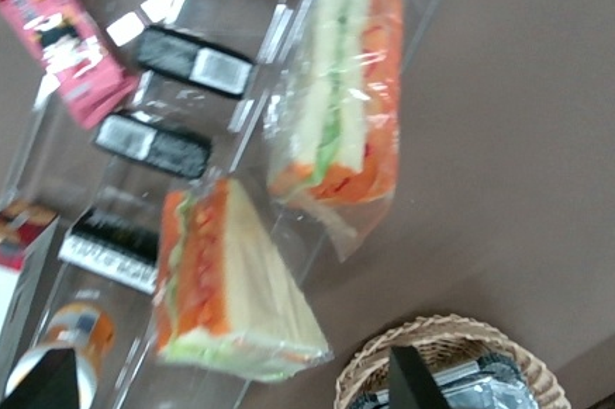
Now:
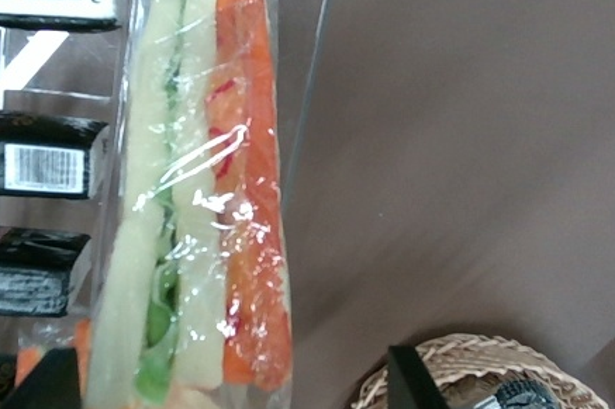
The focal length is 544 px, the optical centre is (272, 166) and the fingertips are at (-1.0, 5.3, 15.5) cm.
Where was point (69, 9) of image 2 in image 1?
out of view
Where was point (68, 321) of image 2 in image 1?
[206, 180]
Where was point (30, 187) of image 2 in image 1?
[207, 82]
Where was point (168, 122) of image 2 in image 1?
[340, 38]
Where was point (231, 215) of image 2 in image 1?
[374, 92]
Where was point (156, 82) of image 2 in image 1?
[332, 16]
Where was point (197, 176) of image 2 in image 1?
[356, 68]
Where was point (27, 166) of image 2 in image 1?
[210, 66]
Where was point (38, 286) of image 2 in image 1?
[189, 153]
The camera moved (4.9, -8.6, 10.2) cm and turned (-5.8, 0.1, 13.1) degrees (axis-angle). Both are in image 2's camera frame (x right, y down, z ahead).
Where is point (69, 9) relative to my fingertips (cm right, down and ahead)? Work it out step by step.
Same point in image 1: out of view, so can't triangulate
Depth by eye ≈ 21.3 cm
Right of the camera = (x − centre x) × depth ÷ focal length = (69 − 272) × 21.3 ÷ 544 = -7.9 cm
Down from the camera = (y − centre y) × depth ÷ focal length = (9 − 166) × 21.3 ÷ 544 = -6.1 cm
From the fingertips = (right, down, depth) − fingertips = (-7.9, -6.1, 21.3) − (-1.0, 5.3, 15.5) = (-6.9, -11.4, 5.8) cm
Would closing now pinch that exact spot? no
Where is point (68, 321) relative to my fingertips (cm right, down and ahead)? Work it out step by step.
Same point in image 1: (206, 180)
Lens distortion: small
Corrected for the turn = (206, 180) rotated by (5.8, -0.1, -13.1) degrees = (204, 140)
Disparity in y = 140 − 321 = -181 px
Pixels from centre = 140 − 166 = -26 px
Depth = (focal length × move down − pixels from centre × move ahead) ÷ disparity = (544 × (-8.6) − (-26) × 10.2) ÷ (-181) = (-4678.4 − (-265.2)) ÷ (-181) = -4413.2 ÷ (-181) = 24.4 cm
Right of the camera = (x − centre x) × depth ÷ focal length = (68 − 272) × 24.4 ÷ 544 = -9.1 cm
Down from the camera = (y − centre y) × depth ÷ focal length = (321 − 166) × 24.4 ÷ 544 = 7.0 cm
From the fingertips = (right, down, depth) − fingertips = (-9.1, 7.0, 24.4) − (-1.0, 5.3, 15.5) = (-8.1, 1.7, 8.9) cm
Would closing now pinch that exact spot? no
